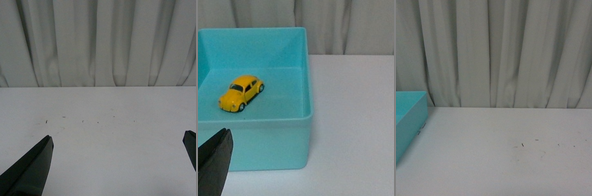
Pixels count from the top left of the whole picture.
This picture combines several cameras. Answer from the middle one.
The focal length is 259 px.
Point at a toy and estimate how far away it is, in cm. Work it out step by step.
Position in the image: (242, 92)
Edges: (223, 110), (255, 77)
Apparent size = √((255 - 223)² + (110 - 77)²) = 46 px
Physical size ≈ 9.0 cm
Distance = focal length · physical size / apparent size = 259 · 9.0 / 46 = 50.7 cm
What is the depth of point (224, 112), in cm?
48.3
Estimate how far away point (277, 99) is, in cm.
53.0
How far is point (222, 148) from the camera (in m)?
0.09
